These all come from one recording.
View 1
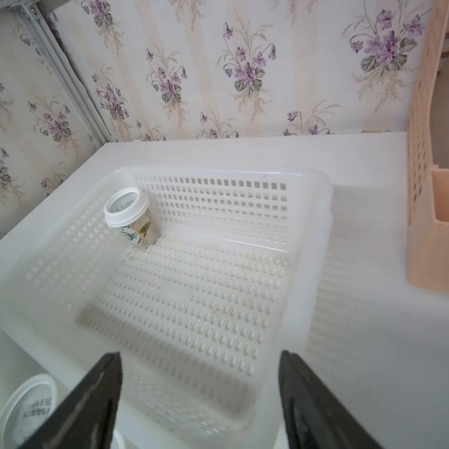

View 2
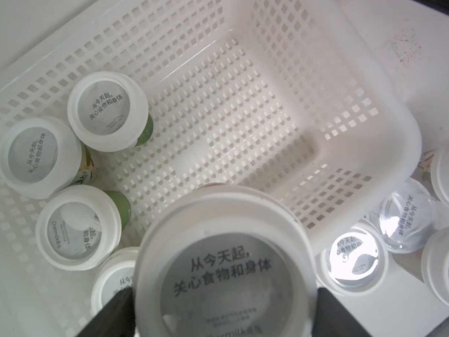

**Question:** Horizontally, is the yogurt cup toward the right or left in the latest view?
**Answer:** Left.

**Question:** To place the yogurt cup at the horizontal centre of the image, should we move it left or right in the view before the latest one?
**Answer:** Right.

